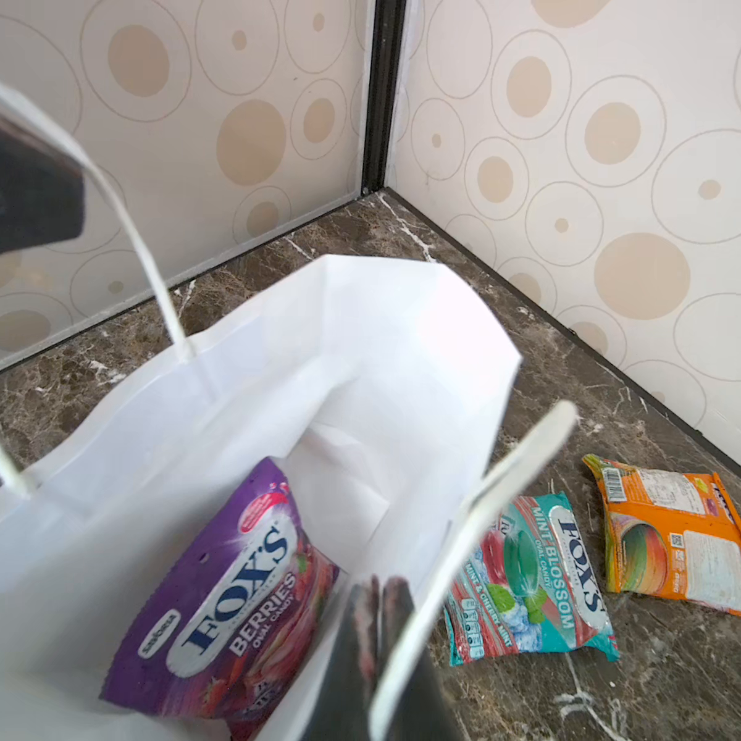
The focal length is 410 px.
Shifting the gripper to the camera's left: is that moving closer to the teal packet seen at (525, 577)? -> no
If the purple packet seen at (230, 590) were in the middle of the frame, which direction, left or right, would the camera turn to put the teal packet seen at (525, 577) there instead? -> right
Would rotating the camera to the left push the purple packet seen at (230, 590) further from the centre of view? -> no
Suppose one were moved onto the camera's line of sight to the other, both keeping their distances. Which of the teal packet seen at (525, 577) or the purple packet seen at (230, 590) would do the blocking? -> the purple packet
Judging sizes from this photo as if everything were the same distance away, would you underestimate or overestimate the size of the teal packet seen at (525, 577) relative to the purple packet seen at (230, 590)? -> underestimate
